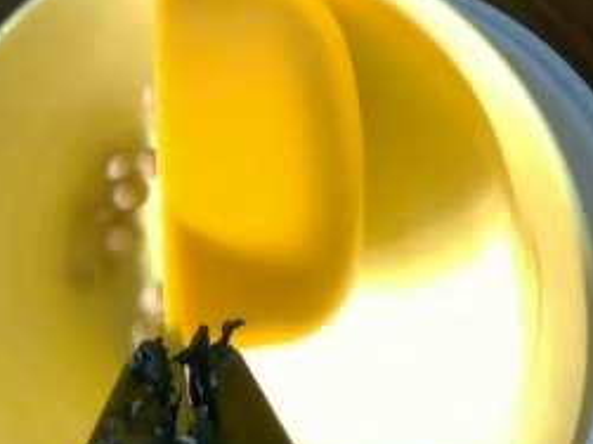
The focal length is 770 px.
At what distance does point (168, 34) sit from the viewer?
11.2cm

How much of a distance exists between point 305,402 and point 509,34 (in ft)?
0.31

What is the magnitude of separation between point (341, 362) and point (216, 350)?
0.08 meters

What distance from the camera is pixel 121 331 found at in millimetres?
175

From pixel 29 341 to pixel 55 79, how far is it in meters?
0.06

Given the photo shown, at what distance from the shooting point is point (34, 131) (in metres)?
0.15

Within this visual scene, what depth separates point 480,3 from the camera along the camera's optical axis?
18.3 centimetres

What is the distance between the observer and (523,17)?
186 mm

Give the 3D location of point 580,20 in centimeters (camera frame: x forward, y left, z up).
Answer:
(18.2, -6.3, 4.6)

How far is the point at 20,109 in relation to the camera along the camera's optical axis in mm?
148

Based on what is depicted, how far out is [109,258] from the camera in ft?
0.57

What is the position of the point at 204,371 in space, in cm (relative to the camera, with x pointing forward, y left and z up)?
(9.0, 1.1, -1.7)

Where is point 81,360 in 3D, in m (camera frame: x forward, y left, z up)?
(0.170, 0.048, -0.031)

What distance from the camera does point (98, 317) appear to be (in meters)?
0.17

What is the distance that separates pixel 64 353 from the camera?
0.17 m

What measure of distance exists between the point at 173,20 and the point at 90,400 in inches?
3.66

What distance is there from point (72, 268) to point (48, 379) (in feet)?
0.08
